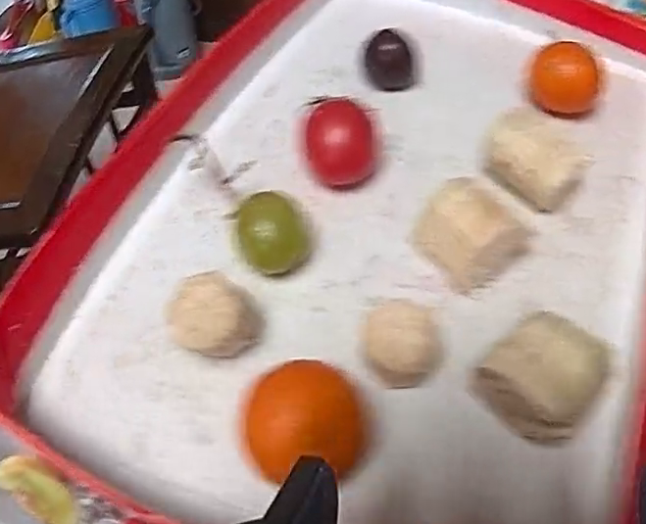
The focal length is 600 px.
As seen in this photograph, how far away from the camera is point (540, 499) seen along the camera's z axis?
0.507 ft

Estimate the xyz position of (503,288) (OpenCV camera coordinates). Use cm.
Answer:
(6.1, 0.9, 19.9)

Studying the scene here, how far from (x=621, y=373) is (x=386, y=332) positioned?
0.079 metres

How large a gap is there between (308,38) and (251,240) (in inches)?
5.77

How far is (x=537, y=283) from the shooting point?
0.656ft

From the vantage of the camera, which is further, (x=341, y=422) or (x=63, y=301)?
(x=63, y=301)

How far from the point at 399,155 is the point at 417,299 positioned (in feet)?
0.228

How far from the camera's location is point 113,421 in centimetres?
18.1

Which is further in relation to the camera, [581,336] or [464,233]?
[464,233]

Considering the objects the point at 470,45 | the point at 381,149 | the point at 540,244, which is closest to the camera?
the point at 540,244

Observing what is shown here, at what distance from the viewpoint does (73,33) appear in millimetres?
1464

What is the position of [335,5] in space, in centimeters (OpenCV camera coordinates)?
(0.1, -14.2, 31.5)

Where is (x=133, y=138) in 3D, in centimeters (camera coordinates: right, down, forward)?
(-7.3, -4.6, 21.7)

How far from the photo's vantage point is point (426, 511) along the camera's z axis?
0.156 m

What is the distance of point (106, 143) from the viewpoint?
2.744 feet

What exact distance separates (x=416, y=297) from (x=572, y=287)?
0.185 ft

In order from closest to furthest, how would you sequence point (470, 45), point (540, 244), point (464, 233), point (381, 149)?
1. point (464, 233)
2. point (540, 244)
3. point (381, 149)
4. point (470, 45)

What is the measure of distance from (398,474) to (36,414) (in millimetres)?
122

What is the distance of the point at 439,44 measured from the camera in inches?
11.37

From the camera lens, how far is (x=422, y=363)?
0.168 metres

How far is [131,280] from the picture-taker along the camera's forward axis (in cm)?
21.2

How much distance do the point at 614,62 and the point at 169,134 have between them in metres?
0.225

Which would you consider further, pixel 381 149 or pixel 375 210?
pixel 381 149
